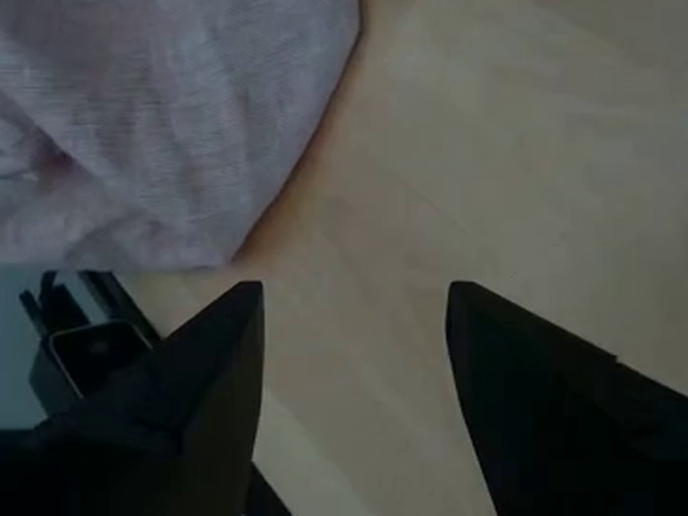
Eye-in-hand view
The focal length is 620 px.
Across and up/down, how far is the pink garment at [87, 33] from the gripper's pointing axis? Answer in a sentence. Aligning the claw with the pink garment at [87, 33] in the tool frame takes 8.8 centimetres to the left and 3.4 centimetres up.
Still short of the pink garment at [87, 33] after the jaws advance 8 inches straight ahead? no
